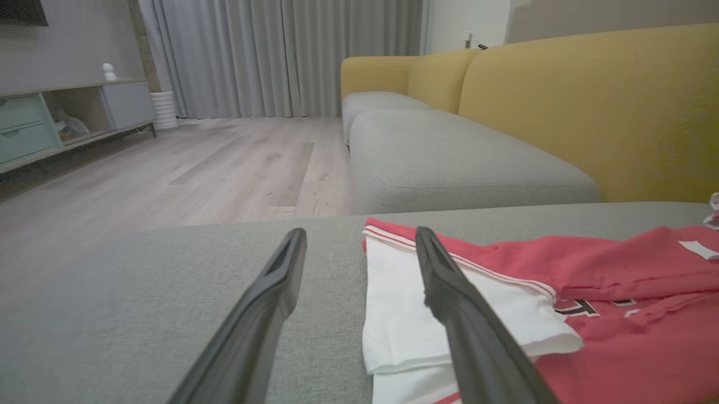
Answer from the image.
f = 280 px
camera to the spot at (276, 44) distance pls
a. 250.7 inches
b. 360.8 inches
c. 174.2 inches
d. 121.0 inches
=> d
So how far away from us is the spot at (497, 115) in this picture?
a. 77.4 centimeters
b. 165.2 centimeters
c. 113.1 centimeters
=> c
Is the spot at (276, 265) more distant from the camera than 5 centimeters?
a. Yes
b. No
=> a
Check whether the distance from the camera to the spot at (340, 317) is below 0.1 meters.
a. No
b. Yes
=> a
